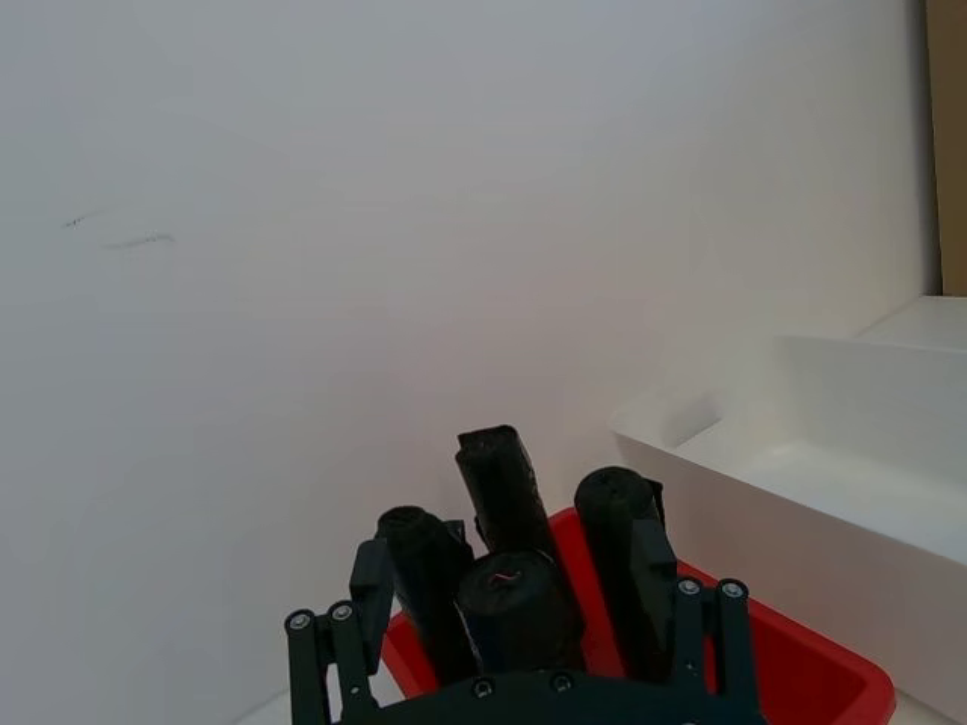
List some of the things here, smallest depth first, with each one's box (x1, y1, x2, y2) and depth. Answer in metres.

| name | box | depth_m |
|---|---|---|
| black cylindrical object | [456, 550, 585, 674] | 0.236 |
| red plastic bin | [382, 509, 896, 725] | 0.296 |
| black cylindrical object | [376, 506, 476, 684] | 0.322 |
| black cylindrical object | [456, 426, 559, 565] | 0.363 |
| white box | [612, 337, 967, 722] | 0.499 |

